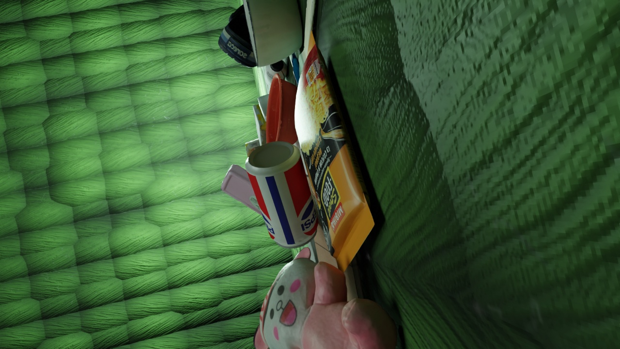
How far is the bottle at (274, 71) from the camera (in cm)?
85.6
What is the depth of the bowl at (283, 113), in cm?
72.4
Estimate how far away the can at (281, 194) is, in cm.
57.8
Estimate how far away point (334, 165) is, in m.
0.465
